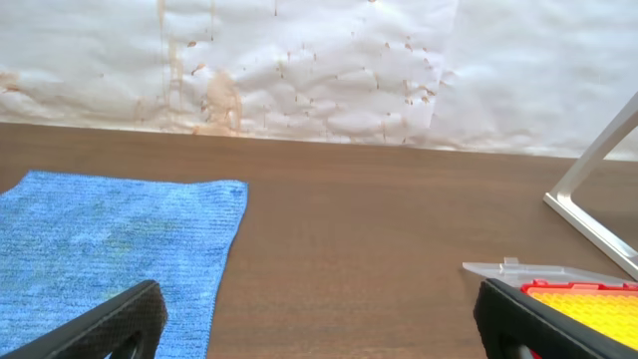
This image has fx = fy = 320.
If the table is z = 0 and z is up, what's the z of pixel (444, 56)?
17.0 cm

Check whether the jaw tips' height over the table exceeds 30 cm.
Nope

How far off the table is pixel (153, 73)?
10.4 cm

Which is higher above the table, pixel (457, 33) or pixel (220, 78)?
Pixel (457, 33)

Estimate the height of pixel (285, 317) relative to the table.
0.0 cm

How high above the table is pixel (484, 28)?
21.8 cm

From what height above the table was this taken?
24.9 cm

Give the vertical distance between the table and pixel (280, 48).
15.9 cm

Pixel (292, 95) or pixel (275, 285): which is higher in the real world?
Pixel (292, 95)

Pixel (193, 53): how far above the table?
14.1 cm

